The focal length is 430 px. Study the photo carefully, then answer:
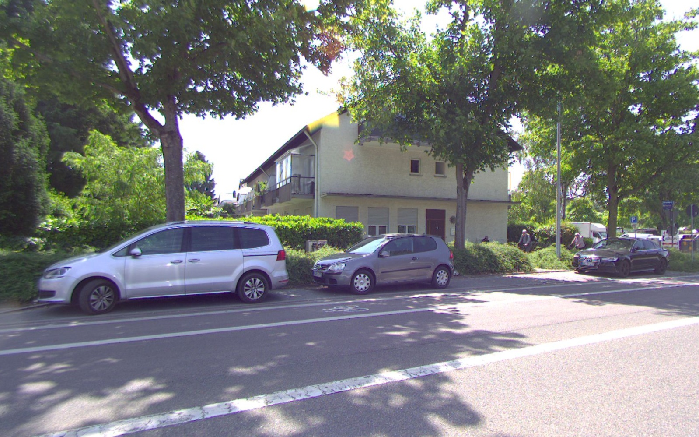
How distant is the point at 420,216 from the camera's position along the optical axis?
959 inches

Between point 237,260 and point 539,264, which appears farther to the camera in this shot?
point 539,264

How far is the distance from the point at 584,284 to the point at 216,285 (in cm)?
1025

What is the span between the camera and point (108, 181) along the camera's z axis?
13.1m

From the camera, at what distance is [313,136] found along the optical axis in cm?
2317

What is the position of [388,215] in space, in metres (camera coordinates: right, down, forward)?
(2.14, -0.16, 23.67)

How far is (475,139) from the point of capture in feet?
49.6

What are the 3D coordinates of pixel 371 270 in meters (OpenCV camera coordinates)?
(0.55, 1.27, 10.90)

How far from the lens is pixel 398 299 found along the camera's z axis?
9290mm

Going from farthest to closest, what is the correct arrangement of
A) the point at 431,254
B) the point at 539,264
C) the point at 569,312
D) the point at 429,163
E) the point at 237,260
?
the point at 429,163 → the point at 539,264 → the point at 431,254 → the point at 237,260 → the point at 569,312

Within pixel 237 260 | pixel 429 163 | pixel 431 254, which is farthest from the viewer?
pixel 429 163

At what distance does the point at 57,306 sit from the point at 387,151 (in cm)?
1794

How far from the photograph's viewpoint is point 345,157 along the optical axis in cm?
2282

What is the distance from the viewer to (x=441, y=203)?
24.8 metres

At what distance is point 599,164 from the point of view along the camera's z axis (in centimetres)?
2254

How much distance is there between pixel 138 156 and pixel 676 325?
15651mm

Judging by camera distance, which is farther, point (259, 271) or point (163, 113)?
point (163, 113)

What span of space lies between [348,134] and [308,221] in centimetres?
732

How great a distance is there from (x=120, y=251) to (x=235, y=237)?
217 cm

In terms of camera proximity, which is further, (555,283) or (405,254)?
(555,283)

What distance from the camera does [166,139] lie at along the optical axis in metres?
11.5

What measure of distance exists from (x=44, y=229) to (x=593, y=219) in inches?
2216

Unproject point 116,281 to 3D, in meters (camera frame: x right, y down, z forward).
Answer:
(-4.35, 1.13, 8.14)
